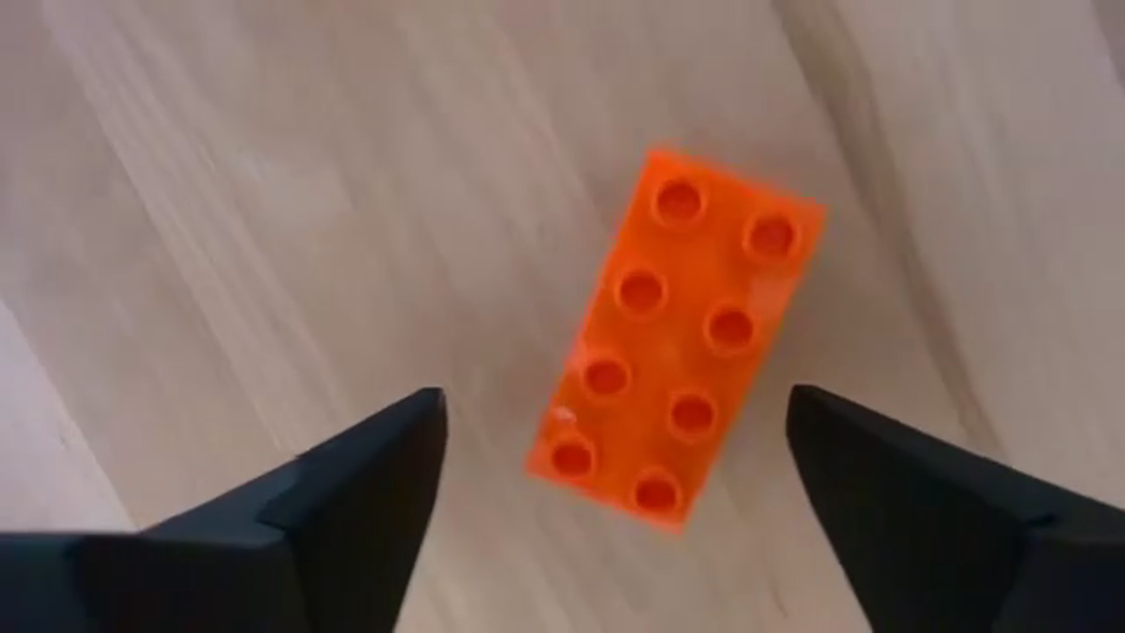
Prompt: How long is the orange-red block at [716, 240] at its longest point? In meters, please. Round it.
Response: about 0.06 m

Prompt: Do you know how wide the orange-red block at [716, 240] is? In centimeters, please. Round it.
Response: about 3 cm

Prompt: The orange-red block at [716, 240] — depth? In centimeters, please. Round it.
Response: about 9 cm

